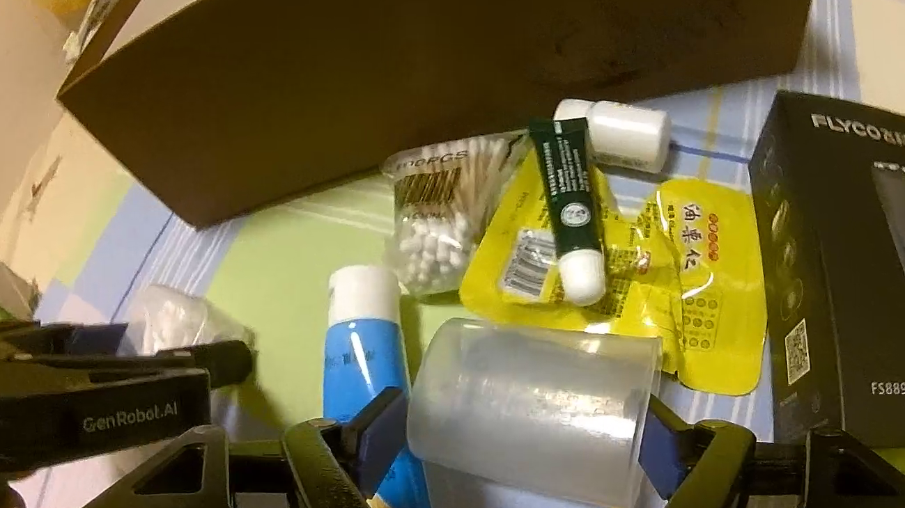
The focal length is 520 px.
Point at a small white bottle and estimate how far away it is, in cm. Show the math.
Location: (629, 131)
Endpoints: (605, 164), (616, 102)
Apparent span = √((616 − 605)² + (164 − 102)²) = 63 px
Physical span ≈ 2.6 cm
Distance = focal length × physical span ÷ apparent span = 520 × 2.6 ÷ 63 = 21.5 cm
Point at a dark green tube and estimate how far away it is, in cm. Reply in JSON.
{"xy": [570, 204], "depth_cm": 17.8}
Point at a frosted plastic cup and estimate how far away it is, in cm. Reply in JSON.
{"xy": [531, 399], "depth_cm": 12.9}
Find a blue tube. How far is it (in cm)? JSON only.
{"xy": [361, 343], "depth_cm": 17.0}
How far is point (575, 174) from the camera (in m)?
0.185
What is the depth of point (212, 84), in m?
0.176
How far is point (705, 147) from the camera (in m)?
0.214
